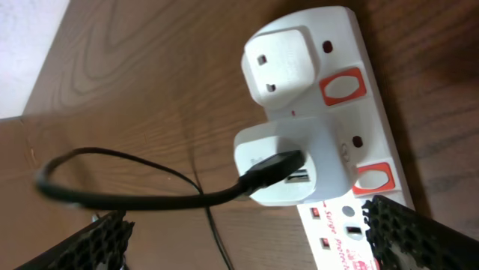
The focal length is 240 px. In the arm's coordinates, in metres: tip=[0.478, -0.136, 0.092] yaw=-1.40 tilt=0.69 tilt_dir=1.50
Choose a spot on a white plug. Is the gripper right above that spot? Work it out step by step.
White plug: at (281, 55)
Where the gripper would land: (289, 183)
Offset right in the picture ≈ -0.023 m
Offset up in the picture ≈ 0.064 m
Picture right, in the arm's axes = (cos(yaw), sin(yaw)) = (cos(-1.40), sin(-1.40)) = (0.170, -0.985)
Picture up, in the arm's axes = (-sin(yaw), cos(yaw)) = (0.985, 0.170)
Move = offset right × picture right + offset up × picture up = -0.023 × (0.170, -0.985) + 0.064 × (0.985, 0.170) = (0.059, 0.034) m
New position = tip + move = (0.478, -0.136) + (0.059, 0.034) = (0.537, -0.102) m
Distance to move = √(0.059² + 0.034²) = 0.068 m
Lined up (within 0.02 m)? 0.068 ≥ 0.02, so no
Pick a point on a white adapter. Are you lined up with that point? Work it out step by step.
White adapter: at (328, 161)
Where the gripper would land: (289, 183)
Offset right in the picture ≈ 0.018 m
Offset up in the picture ≈ 0.016 m
Picture right, in the arm's axes = (cos(yaw), sin(yaw)) = (cos(-1.40), sin(-1.40)) = (0.170, -0.985)
Picture up, in the arm's axes = (-sin(yaw), cos(yaw)) = (0.985, 0.170)
Move = offset right × picture right + offset up × picture up = 0.018 × (0.170, -0.985) + 0.016 × (0.985, 0.170) = (0.019, -0.015) m
New position = tip + move = (0.478, -0.136) + (0.019, -0.015) = (0.497, -0.151) m
Distance to move = √(0.019² + (-0.015)²) = 0.024 m
Lined up (within 0.02 m)? 0.024 ≥ 0.02, so no
